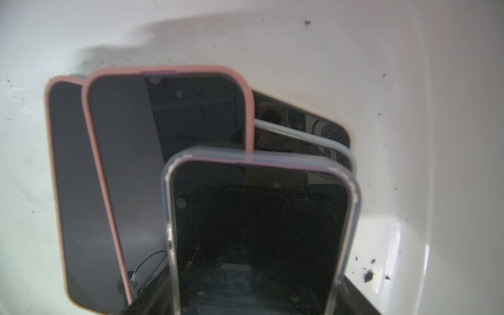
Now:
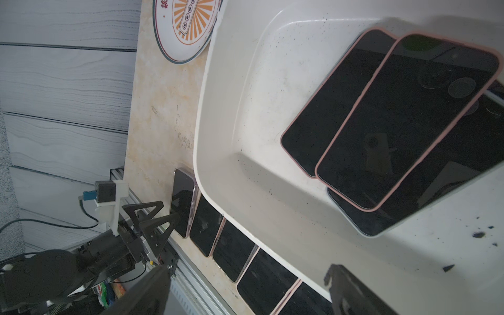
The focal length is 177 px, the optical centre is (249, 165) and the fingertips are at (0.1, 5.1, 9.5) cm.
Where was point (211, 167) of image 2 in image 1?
out of view
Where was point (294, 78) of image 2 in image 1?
[36, 186]
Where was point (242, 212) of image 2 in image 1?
out of view
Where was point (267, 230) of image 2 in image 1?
out of view
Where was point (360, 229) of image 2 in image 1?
out of view
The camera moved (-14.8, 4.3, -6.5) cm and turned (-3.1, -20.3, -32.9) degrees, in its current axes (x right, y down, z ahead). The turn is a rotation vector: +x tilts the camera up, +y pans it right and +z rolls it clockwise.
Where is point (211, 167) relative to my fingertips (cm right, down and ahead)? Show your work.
Match in image 1: out of view, so can't triangulate
Depth ~ 27.0 cm
Right of the camera = (x - centre x) * depth / focal length = (211 - 249) * 27.0 / 177 = -5.8 cm
Down from the camera = (y - centre y) * depth / focal length = (167 - 165) * 27.0 / 177 = 0.3 cm
From the fingertips = (right, down, depth) - fingertips = (-5.8, 0.3, 27.0) - (0.1, 5.1, 9.5) = (-5.9, -4.8, 17.5) cm
Would closing now pinch that exact spot? no
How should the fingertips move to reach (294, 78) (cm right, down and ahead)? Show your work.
Match in image 1: (36, 186)
Lens distortion: small
Without the rotation = (36, 186) rotated by (3.1, 20.3, 32.9) degrees = (161, 98)
Shift in x = 161 - 294 = -133 px
Pixels from centre = 161 - 249 = -88 px
Depth = (focal length * move right - pixels from centre * move ahead) / shift = (177 * (-14.8) - (-88) * (-6.5)) / (-133) = (-2619.6 - 572) / (-133) = -3191.6 / (-133) = 24.0 cm
Right of the camera ~ 6.1 cm
Down from the camera ~ -11.1 cm
From the fingertips = (right, down, depth) - fingertips = (6.1, -11.1, 24.0) - (0.1, 5.1, 9.5) = (6.0, -16.2, 14.5) cm
Would closing now pinch that exact spot? no
